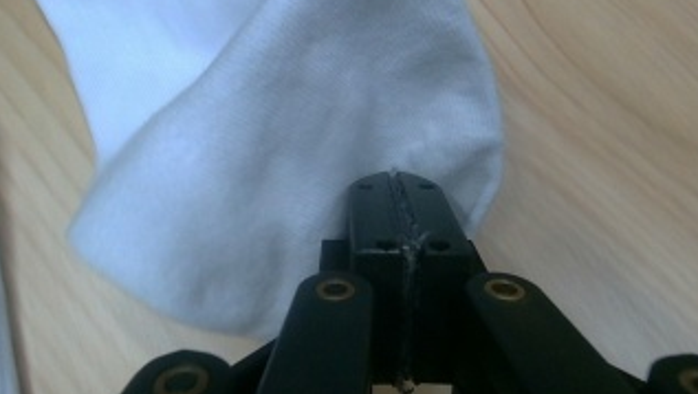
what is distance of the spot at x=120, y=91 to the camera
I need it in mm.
Maybe 125mm.
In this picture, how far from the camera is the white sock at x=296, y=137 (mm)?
I'd say 99mm.
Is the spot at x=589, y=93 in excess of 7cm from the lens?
Yes
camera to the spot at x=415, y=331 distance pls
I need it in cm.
Its depth is about 8cm.
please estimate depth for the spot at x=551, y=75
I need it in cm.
About 13cm from the camera.
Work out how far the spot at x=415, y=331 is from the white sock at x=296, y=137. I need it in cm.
I'd say 5cm.
